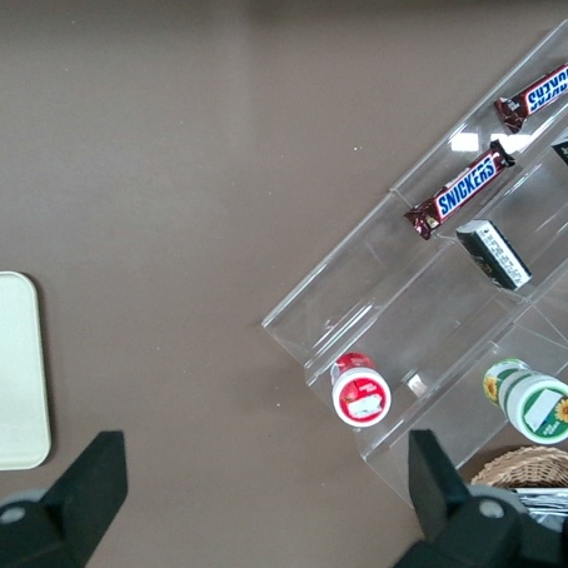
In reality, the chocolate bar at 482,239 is 3.7 cm wide.
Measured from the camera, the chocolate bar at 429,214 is 54.0 cm away.
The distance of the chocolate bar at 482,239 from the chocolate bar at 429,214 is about 9.3 cm.
